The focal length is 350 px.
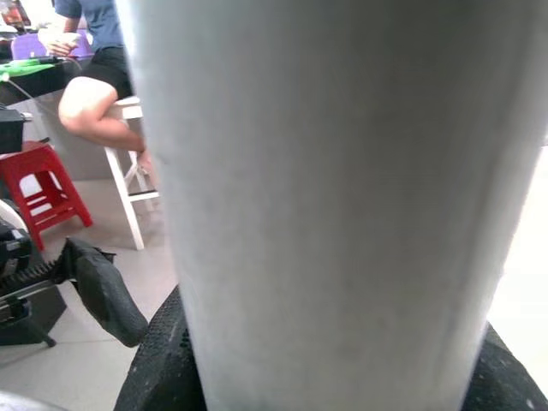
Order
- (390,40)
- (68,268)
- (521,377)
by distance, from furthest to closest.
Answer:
1. (68,268)
2. (521,377)
3. (390,40)

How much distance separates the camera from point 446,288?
0.171ft

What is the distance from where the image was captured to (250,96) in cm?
4.3

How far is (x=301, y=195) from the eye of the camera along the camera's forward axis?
46 millimetres

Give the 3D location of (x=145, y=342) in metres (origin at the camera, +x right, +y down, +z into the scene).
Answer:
(-0.025, 0.027, 0.066)

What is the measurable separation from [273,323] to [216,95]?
3.5 centimetres

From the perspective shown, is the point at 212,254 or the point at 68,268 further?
the point at 68,268

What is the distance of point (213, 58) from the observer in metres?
0.042

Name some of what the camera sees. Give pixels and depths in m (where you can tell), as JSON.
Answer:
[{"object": "red stool", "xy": [44, 183]}, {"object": "leg", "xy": [334, 205], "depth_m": 0.046}, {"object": "person", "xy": [93, 68]}]

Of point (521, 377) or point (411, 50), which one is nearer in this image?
point (411, 50)

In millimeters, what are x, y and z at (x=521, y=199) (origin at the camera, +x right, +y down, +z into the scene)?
(36, 0, 52)

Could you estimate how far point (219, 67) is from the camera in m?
0.043

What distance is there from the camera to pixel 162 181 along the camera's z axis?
0.055 meters

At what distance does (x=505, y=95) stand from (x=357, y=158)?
19 millimetres

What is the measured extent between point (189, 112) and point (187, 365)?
0.147ft

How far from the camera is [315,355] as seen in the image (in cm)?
5.6

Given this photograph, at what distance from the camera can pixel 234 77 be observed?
4.2 centimetres
